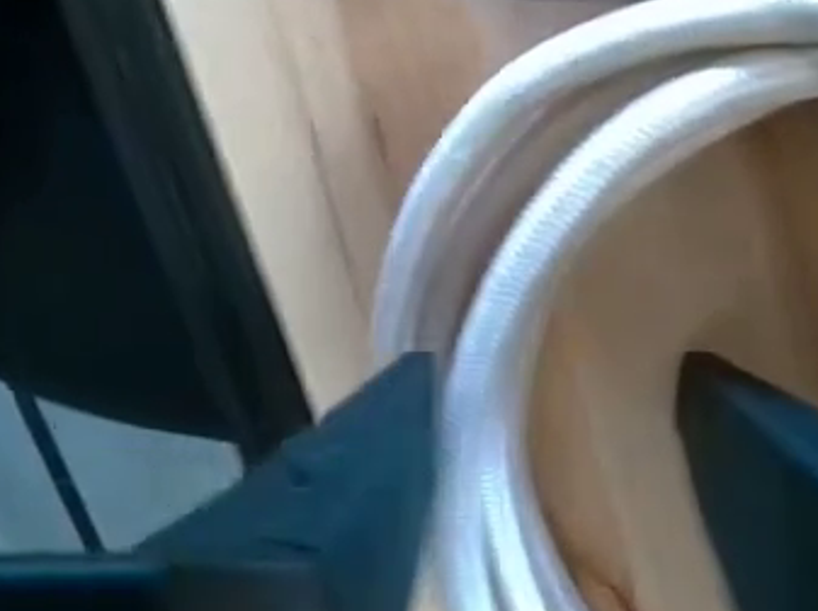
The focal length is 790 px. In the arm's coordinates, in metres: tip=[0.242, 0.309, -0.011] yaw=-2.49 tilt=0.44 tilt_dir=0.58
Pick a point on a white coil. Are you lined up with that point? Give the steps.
White coil: pixel (493, 367)
Spot straight below the gripper: (573, 377)
Error right in the image ≈ -0.002 m
Error up in the image ≈ 0.010 m
Image right, in the arm's axes = (cos(yaw), sin(yaw)) = (cos(-2.49), sin(-2.49)) = (-0.795, -0.606)
Image up, in the arm's axes = (-sin(yaw), cos(yaw)) = (0.606, -0.795)
Move = error right × image right + error up × image up = -0.002 × (-0.795, -0.606) + 0.010 × (0.606, -0.795) = (0.008, -0.007) m
New position = tip + move = (0.242, 0.309) + (0.008, -0.007) = (0.250, 0.302) m
Length of the move = √(0.008² + (-0.007)²) = 0.011 m
Lined up (within 0.02 m)? 0.011 < 0.02, so yes
